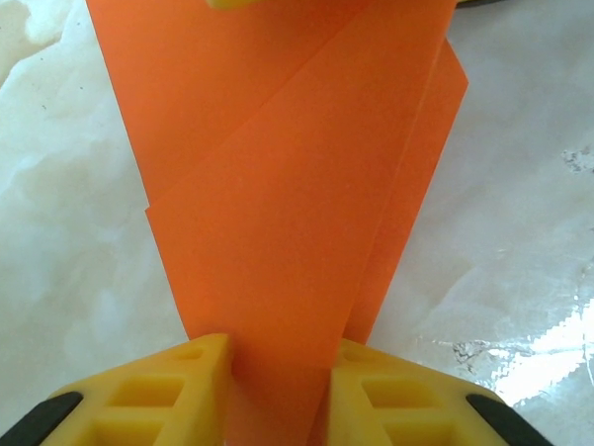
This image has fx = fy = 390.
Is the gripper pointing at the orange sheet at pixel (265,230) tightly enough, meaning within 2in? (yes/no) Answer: Yes.
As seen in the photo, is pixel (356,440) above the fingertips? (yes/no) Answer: No.
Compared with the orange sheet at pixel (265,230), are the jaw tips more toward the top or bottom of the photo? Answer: The jaw tips are closer to the bottom edge than the orange sheet at pixel (265,230).
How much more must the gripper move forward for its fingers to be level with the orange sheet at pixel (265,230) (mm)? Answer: About 12mm along the axis.
